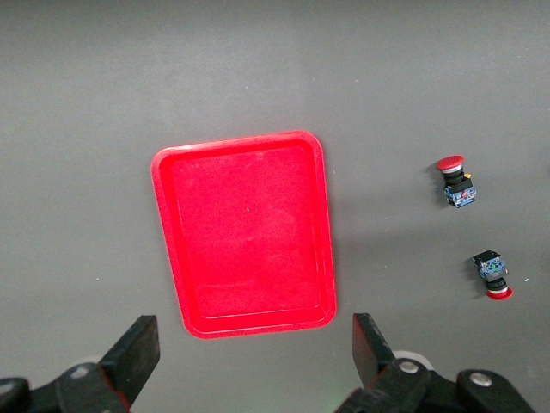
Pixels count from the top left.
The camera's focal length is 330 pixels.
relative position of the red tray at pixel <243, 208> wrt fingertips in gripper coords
left: 4.6 cm, then up: 3.1 cm, then forward: 38.8 cm
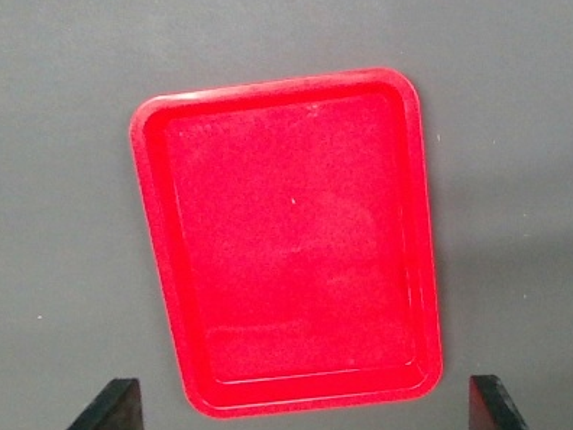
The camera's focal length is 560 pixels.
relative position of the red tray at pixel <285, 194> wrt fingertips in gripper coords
left: 4.6 cm, then up: 3.5 cm, then forward: 38.7 cm
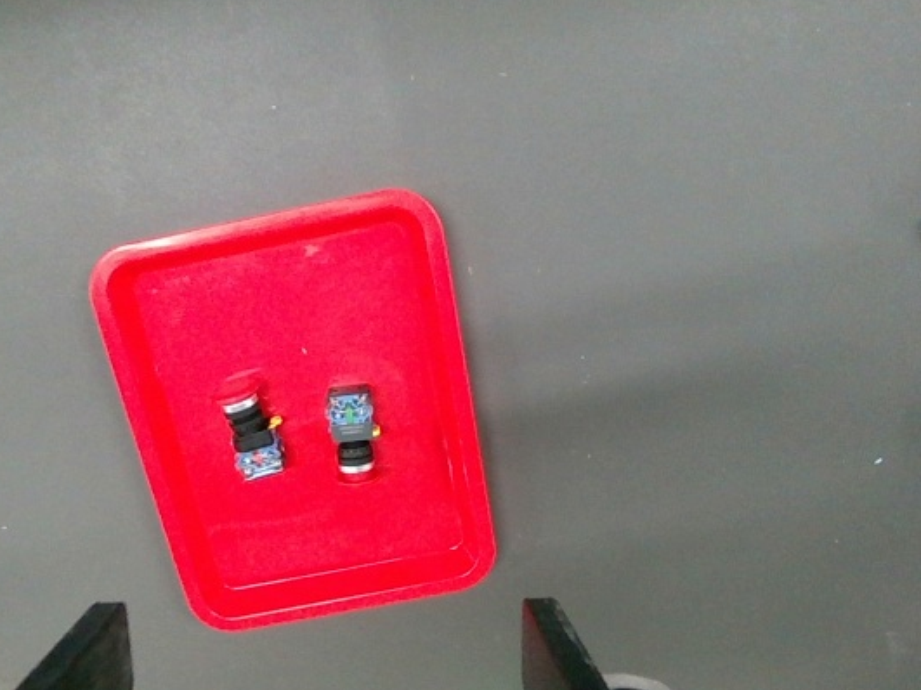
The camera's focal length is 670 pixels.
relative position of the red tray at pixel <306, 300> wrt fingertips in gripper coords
left: 4.1 cm, then up: 10.0 cm, then forward: 36.9 cm
